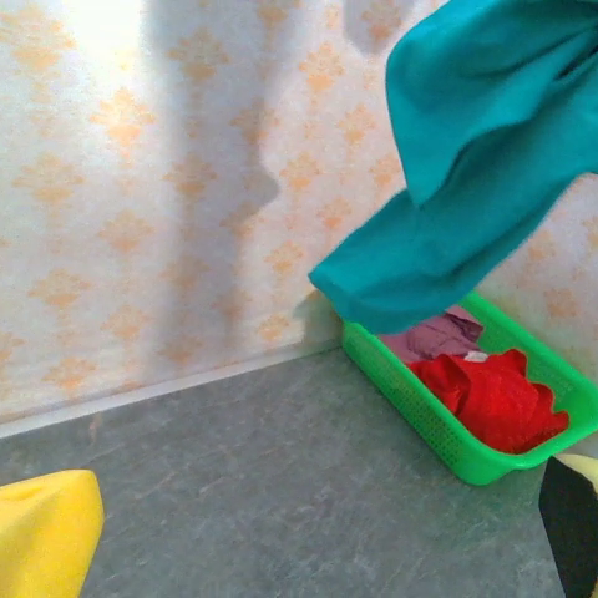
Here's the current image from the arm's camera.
Point the gripper at the teal cloth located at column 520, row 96: going by the camera picture, up or down? Format: JSON
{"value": "up"}

Forward gap along the gripper's axis between gripper tips and the teal cloth, in meters? Format: JSON
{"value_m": 0.217}

Compute the lateral displacement of the teal cloth from the center of the fingertips. (Unit: meters) Format: JSON Positive means left.
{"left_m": -0.107}

